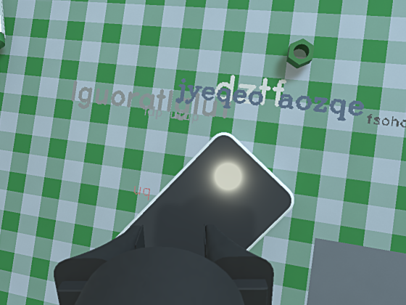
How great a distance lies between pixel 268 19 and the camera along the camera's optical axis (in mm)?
201

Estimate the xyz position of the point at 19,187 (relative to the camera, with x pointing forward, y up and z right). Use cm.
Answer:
(22.1, -2.9, -15.3)

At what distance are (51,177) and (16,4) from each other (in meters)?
0.152

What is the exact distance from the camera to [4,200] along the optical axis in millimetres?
223

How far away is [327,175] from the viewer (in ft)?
0.629

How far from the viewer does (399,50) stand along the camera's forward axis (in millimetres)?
189

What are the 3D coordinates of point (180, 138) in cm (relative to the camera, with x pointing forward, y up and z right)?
(20.6, 1.1, -1.8)

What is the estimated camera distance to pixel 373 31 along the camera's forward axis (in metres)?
0.191

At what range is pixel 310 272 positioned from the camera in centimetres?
19.1

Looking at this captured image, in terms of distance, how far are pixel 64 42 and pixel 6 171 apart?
11.7 centimetres

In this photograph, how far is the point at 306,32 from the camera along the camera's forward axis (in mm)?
197

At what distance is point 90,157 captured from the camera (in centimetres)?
21.4

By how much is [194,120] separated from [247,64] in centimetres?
5.7

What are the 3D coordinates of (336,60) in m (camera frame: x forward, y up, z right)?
(0.194, 0.065, 0.094)

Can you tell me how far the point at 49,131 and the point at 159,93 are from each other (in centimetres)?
9.7

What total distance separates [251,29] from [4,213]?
0.811 feet

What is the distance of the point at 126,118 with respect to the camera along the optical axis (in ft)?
0.695

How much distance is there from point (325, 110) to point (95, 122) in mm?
174
